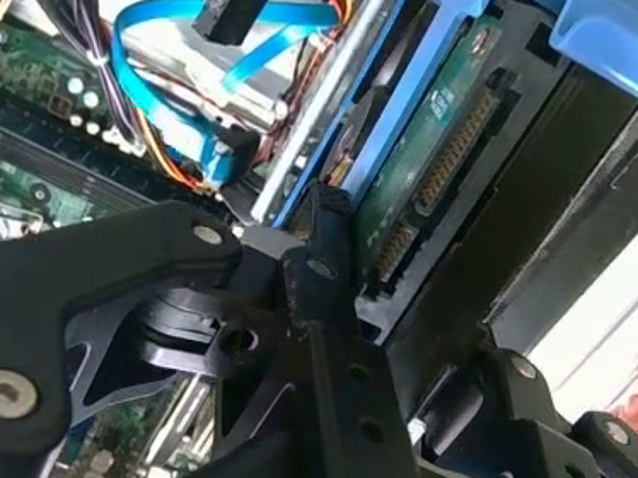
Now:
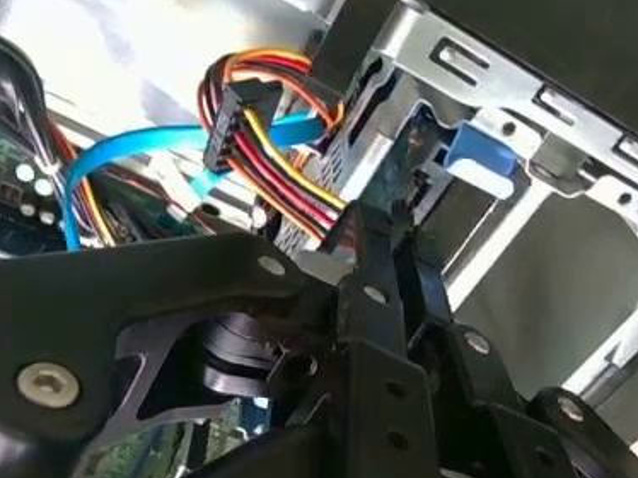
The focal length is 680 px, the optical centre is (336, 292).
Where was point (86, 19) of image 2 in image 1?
out of view
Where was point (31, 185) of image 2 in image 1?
[80, 97]
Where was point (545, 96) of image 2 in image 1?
out of view
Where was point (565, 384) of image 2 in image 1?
hidden
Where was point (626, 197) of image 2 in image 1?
hidden
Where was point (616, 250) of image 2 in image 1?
hidden
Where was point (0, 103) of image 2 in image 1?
out of view
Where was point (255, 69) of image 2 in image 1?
out of view
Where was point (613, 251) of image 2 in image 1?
hidden
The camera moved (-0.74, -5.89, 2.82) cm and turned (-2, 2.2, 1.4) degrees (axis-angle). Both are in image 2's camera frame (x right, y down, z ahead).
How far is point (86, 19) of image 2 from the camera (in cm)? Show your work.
Match in image 1: out of view, so can't triangulate
Estimated depth ≈ 28.9 cm
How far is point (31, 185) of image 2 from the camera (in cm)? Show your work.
Match in image 1: (80, 97)
Lens distortion: small
Corrected for the turn = (80, 97) rotated by (2, -2.2, -1.4) degrees = (42, 75)
Parallax in y = 75 − 185 = -110 px
Pixels from centre = 75 − 292 = -217 px
Depth = (focal length × move down − pixels from centre × move ahead) / parallax = (680 × (-5.89) − (-217) × 2.82) / (-110) = (-4005.2 − (-611.94)) / (-110) = -3393.26 / (-110) = 30.8 cm
